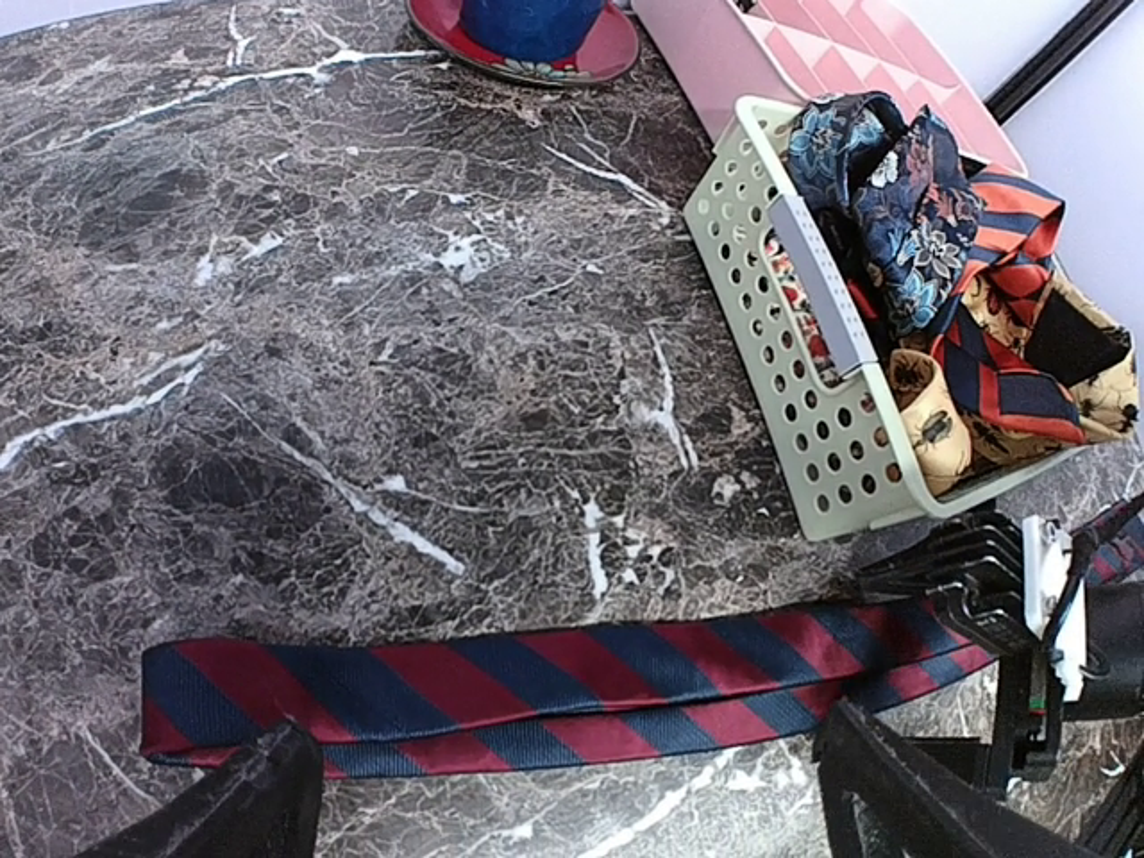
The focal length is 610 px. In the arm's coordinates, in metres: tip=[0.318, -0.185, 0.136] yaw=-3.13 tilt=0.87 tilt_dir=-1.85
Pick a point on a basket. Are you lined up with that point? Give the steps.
Basket: pixel (848, 460)
Spot straight below the gripper: (461, 718)
Gap right in the image ≈ 0.148 m
Gap up in the image ≈ 0.094 m
Image right, in the arm's axes = (cos(yaw), sin(yaw)) = (cos(-3.13), sin(-3.13)) = (-1.000, -0.012)
Image up, in the arm's axes = (-sin(yaw), cos(yaw)) = (0.012, -1.000)
Move = gap right × image right + gap up × image up = 0.148 × (-1.000, -0.012) + 0.094 × (0.012, -1.000) = (-0.147, -0.096) m
New position = tip + move = (0.318, -0.185) + (-0.147, -0.096) = (0.171, -0.281) m
Length of the move = √((-0.147)² + (-0.096)²) = 0.176 m
Lined up (within 0.02 m)? 0.176 ≥ 0.02, so no
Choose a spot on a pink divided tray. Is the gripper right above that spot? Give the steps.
Pink divided tray: pixel (792, 52)
Spot straight below the gripper: (461, 718)
Gap right in the image ≈ 0.187 m
Gap up in the image ≈ 0.386 m
Image right, in the arm's axes = (cos(yaw), sin(yaw)) = (cos(-3.13), sin(-3.13)) = (-1.000, -0.012)
Image up, in the arm's axes = (-sin(yaw), cos(yaw)) = (0.012, -1.000)
Move = gap right × image right + gap up × image up = 0.187 × (-1.000, -0.012) + 0.386 × (0.012, -1.000) = (-0.182, -0.388) m
New position = tip + move = (0.318, -0.185) + (-0.182, -0.388) = (0.136, -0.573) m
Length of the move = √((-0.182)² + (-0.388)²) = 0.429 m
Lined up (within 0.02 m)? 0.429 ≥ 0.02, so no
